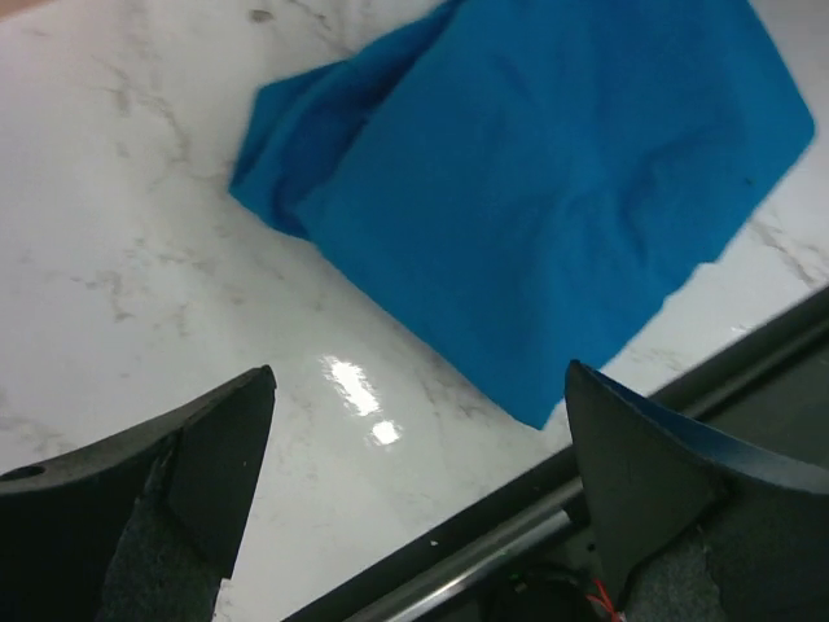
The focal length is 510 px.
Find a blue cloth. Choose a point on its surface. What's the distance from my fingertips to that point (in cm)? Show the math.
Where the fingertips would meet: at (415, 376), depth: about 14.9 cm
Blue cloth: at (520, 169), depth: about 23.3 cm
Ahead = object depth - fingertip depth = 23.3 - 14.9 = 8.4 cm
Right of the fingertips: about 4.7 cm
Down from the fingertips: about -8.5 cm
Total distance = sqrt(ahead^2 + right^2 + down^2) = sqrt(8.4^2 + 4.7^2 + (-8.5)^2) = 12.8 cm
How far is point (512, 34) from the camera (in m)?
0.211
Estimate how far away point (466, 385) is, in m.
0.288
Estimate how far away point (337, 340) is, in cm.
26.8
